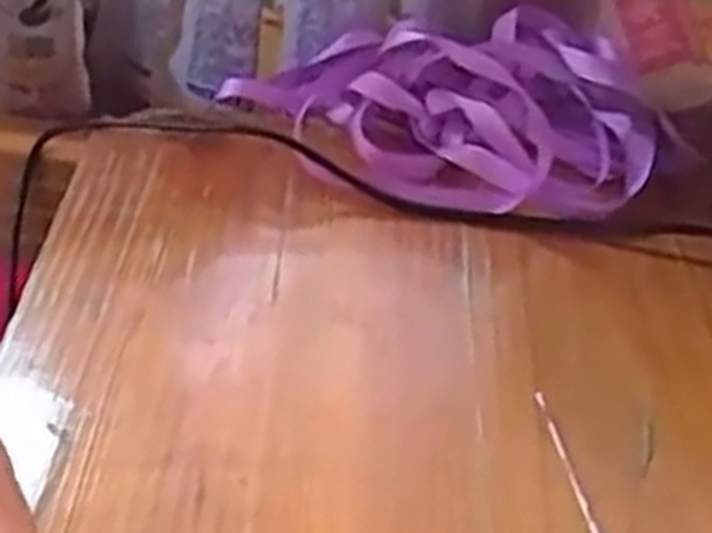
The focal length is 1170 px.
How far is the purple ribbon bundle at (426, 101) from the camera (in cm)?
46.4
